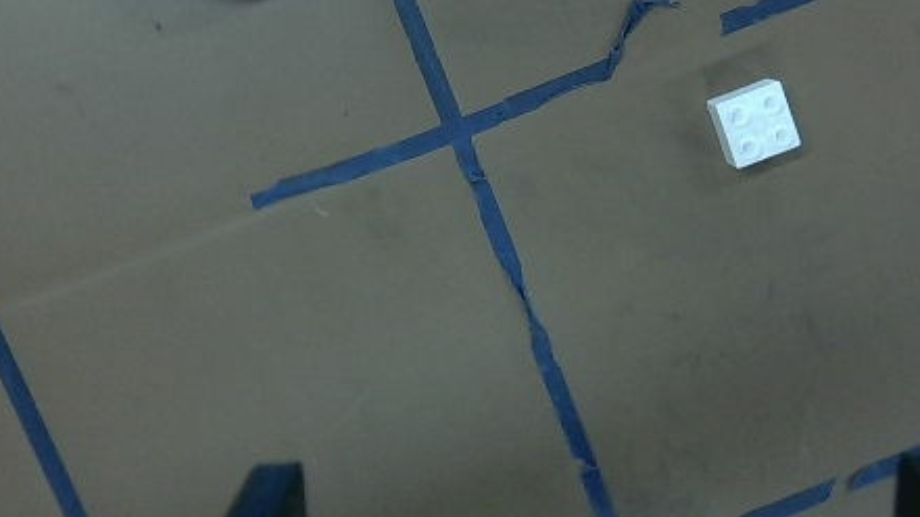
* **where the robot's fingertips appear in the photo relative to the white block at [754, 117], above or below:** below
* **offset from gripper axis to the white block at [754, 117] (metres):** 0.092 right / 0.033 up
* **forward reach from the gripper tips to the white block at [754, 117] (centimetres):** 28.9
